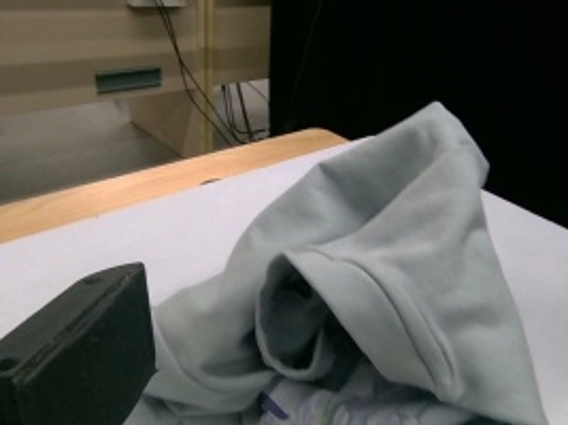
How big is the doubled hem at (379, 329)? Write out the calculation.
Real size ≈ 6.8 cm
Edge pixels: (316, 248), (426, 389)
Apparent size = √((426 − 316)² + (389 − 248)²) = 179 px
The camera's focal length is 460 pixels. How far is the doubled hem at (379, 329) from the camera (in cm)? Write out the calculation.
Depth = focal length × real size ÷ apparent size = 460 × 6.8 ÷ 179 = 17.5 cm
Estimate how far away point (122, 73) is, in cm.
132.9
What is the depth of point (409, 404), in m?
0.199
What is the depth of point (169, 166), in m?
0.545
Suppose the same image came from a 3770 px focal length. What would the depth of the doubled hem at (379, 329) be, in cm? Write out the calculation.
Depth = focal length × real size ÷ apparent size = 3770 × 6.8 ÷ 179 = 143.2 cm
